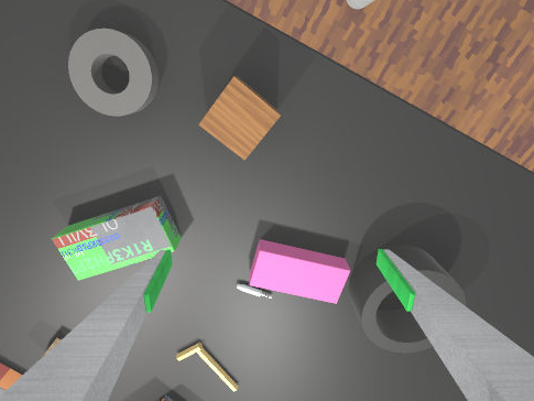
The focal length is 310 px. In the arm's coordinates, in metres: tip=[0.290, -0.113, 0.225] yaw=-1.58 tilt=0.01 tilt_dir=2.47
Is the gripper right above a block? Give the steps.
Block: at (240, 118)
Where the gripper would land: (266, 168)
Gap right in the picture: about -0.022 m
Gap up in the picture: about 0.055 m
Picture right, in the arm's axes = (cos(yaw), sin(yaw)) = (cos(-1.58), sin(-1.58)) = (-0.009, -1.000)
Picture up, in the arm's axes = (-sin(yaw), cos(yaw)) = (1.000, -0.009)
Move = gap right * picture right + gap up * picture up = -0.022 * (-0.009, -1.000) + 0.055 * (1.000, -0.009) = (0.055, 0.022) m
Goal = tip + move = (0.290, -0.113) + (0.055, 0.022) = (0.345, -0.091) m
Distance to move = sqrt(0.055^2 + 0.022^2) = 0.059 m
Lined up (within 0.02 m)? 0.059 >= 0.02, so no
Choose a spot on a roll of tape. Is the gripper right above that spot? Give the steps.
Roll of tape: at (91, 75)
Where the gripper would land: (266, 168)
Gap right in the picture: about -0.149 m
Gap up in the picture: about 0.086 m
Picture right, in the arm's axes = (cos(yaw), sin(yaw)) = (cos(-1.58), sin(-1.58)) = (-0.009, -1.000)
Picture up, in the arm's axes = (-sin(yaw), cos(yaw)) = (1.000, -0.009)
Move = gap right * picture right + gap up * picture up = -0.149 * (-0.009, -1.000) + 0.086 * (1.000, -0.009) = (0.087, 0.148) m
Goal = tip + move = (0.290, -0.113) + (0.087, 0.148) = (0.377, 0.035) m
Distance to move = sqrt(0.087^2 + 0.148^2) = 0.172 m
Lined up (within 0.02 m)? 0.172 >= 0.02, so no
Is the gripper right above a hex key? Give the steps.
Hex key: at (209, 361)
Where the gripper would land: (266, 168)
Gap right in the picture: about -0.067 m
Gap up in the picture: about -0.250 m
Picture right, in the arm's axes = (cos(yaw), sin(yaw)) = (cos(-1.58), sin(-1.58)) = (-0.009, -1.000)
Picture up, in the arm's axes = (-sin(yaw), cos(yaw)) = (1.000, -0.009)
Move = gap right * picture right + gap up * picture up = -0.067 * (-0.009, -1.000) + (-0.250) * (1.000, -0.009) = (-0.249, 0.069) m
Goal = tip + move = (0.290, -0.113) + (-0.249, 0.069) = (0.041, -0.044) m
Distance to move = sqrt((-0.249)^2 + 0.069^2) = 0.258 m
Lined up (within 0.02 m)? 0.258 >= 0.02, so no
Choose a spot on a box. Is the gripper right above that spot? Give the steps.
Box: at (118, 238)
Where the gripper would land: (266, 168)
Gap right in the picture: about -0.144 m
Gap up in the picture: about -0.064 m
Picture right, in the arm's axes = (cos(yaw), sin(yaw)) = (cos(-1.58), sin(-1.58)) = (-0.009, -1.000)
Picture up, in the arm's axes = (-sin(yaw), cos(yaw)) = (1.000, -0.009)
Move = gap right * picture right + gap up * picture up = -0.144 * (-0.009, -1.000) + (-0.064) * (1.000, -0.009) = (-0.063, 0.145) m
Goal = tip + move = (0.290, -0.113) + (-0.063, 0.145) = (0.227, 0.032) m
Distance to move = sqrt((-0.063)^2 + 0.145^2) = 0.158 m
Lined up (within 0.02 m)? 0.158 >= 0.02, so no
